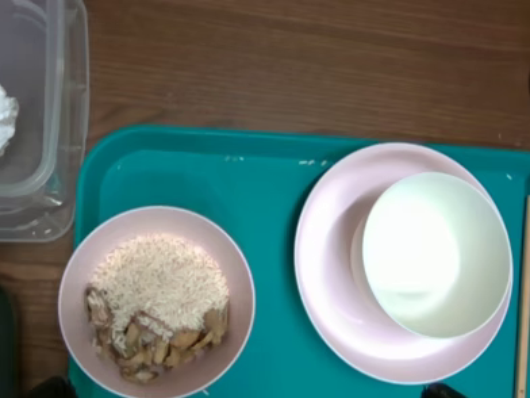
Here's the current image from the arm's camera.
Give me the depth of the bowl seen at (172, 221). Give it in millimeters. Format: JSON
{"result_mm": 294}
Quick check: width of the bowl seen at (172, 221)? Give it in millimeters. Format: JSON
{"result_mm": 120}
The plate seen at (400, 358) is how far from the camera? Give it in millimeters. Format: JSON
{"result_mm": 341}
